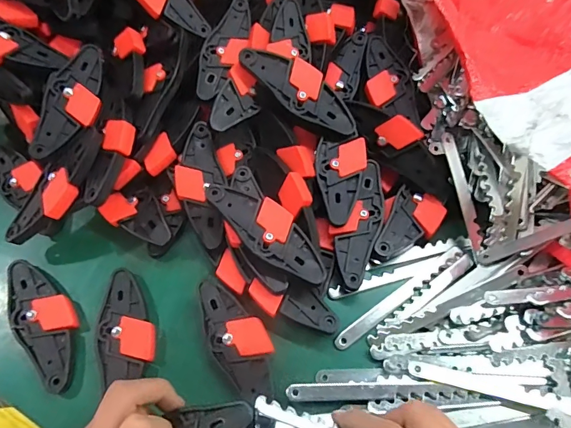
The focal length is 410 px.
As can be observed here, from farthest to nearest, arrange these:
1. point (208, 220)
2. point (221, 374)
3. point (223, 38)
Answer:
point (223, 38) > point (208, 220) > point (221, 374)

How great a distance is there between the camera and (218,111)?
1.276ft

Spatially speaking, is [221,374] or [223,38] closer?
[221,374]

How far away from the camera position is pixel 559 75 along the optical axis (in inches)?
13.46

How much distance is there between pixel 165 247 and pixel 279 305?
128mm

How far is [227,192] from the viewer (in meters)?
0.369

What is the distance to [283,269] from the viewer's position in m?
0.346

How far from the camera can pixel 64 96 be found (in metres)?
0.391

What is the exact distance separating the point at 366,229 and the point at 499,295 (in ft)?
0.399

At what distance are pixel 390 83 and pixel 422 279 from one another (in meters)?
0.197

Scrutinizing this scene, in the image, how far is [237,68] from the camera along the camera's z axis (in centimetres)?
39.8

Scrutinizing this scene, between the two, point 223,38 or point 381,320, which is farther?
point 223,38

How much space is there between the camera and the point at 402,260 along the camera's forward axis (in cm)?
39.8

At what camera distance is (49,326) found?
1.175 feet

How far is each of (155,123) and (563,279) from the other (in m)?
0.385

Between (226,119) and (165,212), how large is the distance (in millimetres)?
108

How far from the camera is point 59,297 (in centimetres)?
36.8

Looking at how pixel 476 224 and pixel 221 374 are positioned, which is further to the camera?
pixel 476 224

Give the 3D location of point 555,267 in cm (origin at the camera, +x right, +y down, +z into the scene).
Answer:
(23.1, 4.6, 35.6)

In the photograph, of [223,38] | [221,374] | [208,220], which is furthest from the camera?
[223,38]

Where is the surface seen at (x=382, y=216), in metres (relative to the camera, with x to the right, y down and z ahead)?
(0.090, 0.002, 0.387)

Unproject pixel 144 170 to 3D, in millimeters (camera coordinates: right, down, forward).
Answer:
(-136, -42, 400)

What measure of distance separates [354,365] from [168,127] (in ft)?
0.934
